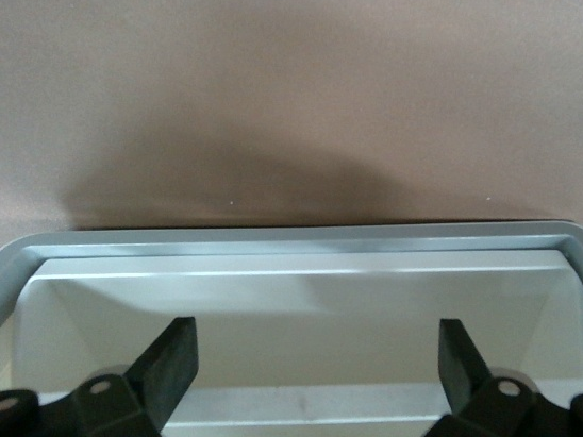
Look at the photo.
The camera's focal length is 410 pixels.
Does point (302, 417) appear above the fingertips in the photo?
no
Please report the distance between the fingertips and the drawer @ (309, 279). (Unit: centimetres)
3.1
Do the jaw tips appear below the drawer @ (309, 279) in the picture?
yes
